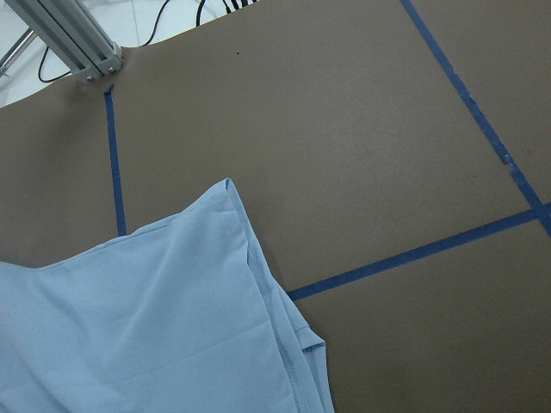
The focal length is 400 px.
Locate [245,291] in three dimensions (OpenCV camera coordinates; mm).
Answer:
(-30, 83, 383)

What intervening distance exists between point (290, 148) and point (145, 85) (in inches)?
9.18

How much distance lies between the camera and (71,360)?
0.394 meters

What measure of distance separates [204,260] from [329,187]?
14.8cm

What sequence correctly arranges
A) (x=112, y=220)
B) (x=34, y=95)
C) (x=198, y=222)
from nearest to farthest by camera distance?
(x=198, y=222) < (x=112, y=220) < (x=34, y=95)

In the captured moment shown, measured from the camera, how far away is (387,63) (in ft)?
1.491

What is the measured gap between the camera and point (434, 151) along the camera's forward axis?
39.7cm

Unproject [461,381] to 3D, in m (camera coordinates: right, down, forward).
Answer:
(0.146, 0.139, 0.313)

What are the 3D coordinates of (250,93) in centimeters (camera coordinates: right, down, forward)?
(-3.1, -13.6, 48.4)

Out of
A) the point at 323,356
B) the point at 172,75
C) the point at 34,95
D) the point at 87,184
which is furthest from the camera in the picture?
the point at 34,95

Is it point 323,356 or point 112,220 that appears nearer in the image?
point 323,356

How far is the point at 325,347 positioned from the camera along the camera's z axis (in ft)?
1.137

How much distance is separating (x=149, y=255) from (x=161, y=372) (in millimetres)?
119

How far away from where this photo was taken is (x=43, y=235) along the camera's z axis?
0.469 m

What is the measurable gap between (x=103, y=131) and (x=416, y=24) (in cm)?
40.8

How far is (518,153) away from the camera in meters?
0.376

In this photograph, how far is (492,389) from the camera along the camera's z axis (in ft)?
1.006

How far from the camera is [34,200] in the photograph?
0.495m

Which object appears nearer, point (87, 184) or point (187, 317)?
point (187, 317)

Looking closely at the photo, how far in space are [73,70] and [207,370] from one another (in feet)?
1.390

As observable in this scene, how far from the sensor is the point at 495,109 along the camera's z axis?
40.0 cm

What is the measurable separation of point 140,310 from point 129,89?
300mm
